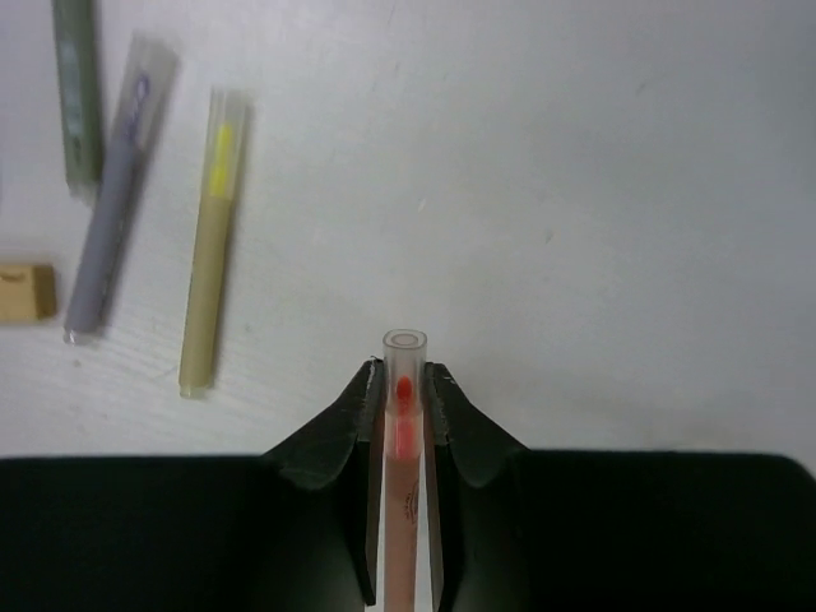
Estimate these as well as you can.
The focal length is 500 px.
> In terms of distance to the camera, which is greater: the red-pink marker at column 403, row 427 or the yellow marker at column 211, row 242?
the yellow marker
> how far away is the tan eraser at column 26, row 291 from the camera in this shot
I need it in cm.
18.1 cm or so.
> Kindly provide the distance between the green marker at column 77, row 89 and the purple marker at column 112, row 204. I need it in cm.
Around 4.0 cm.
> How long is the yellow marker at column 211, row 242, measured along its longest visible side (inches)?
I'd guess 4.6 in.
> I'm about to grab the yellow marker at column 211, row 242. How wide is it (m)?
Probably around 0.012 m.
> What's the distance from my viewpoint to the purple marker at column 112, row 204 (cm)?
Maybe 18.2 cm.
